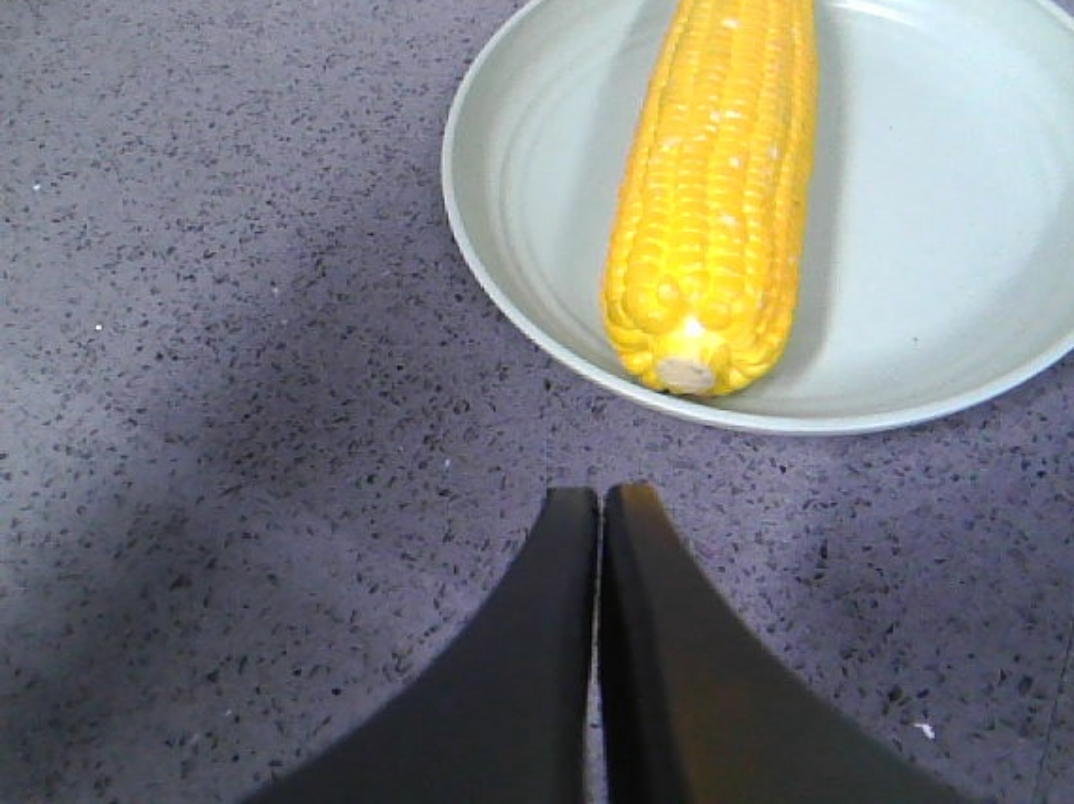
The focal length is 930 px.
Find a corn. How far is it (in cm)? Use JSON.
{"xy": [701, 277], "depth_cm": 21.2}
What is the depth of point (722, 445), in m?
0.238
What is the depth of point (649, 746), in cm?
6.7
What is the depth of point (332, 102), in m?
0.318
